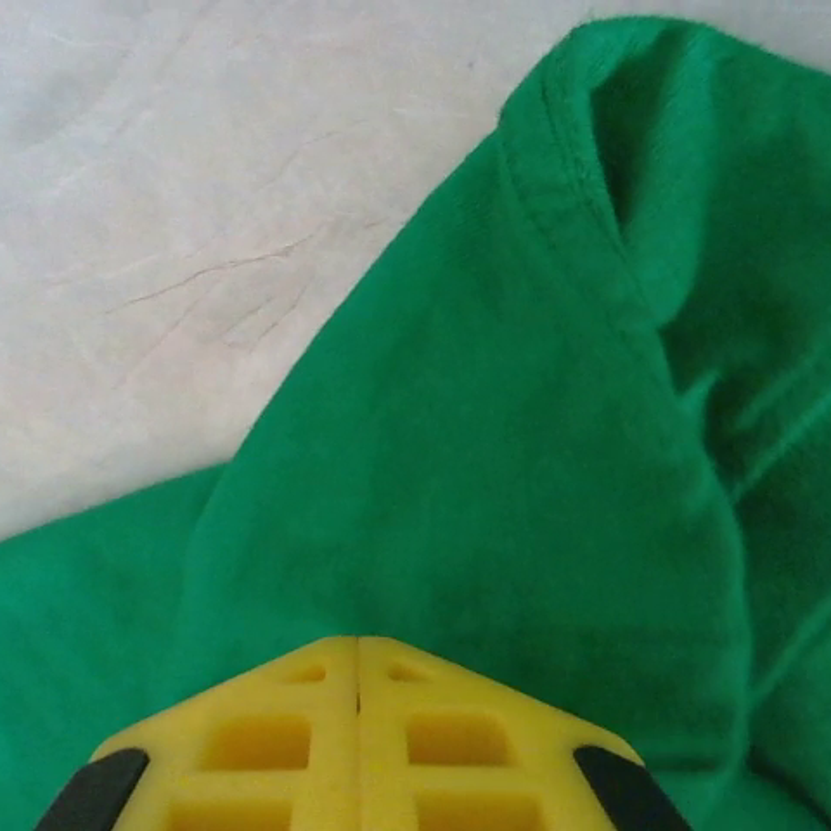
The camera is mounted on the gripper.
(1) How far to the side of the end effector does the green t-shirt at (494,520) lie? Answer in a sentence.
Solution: I need to move sideways to line up with the green t-shirt at (494,520), and the move is 2.1 cm right.
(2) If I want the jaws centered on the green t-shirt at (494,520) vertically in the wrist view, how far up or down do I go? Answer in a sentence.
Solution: The gripper's vertical error to the green t-shirt at (494,520), expressed in its own frame, is 1.3 cm up.
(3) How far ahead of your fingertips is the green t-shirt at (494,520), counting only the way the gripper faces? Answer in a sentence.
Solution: The gripper's remaining advance to be level with the green t-shirt at (494,520) is 1.8 cm.
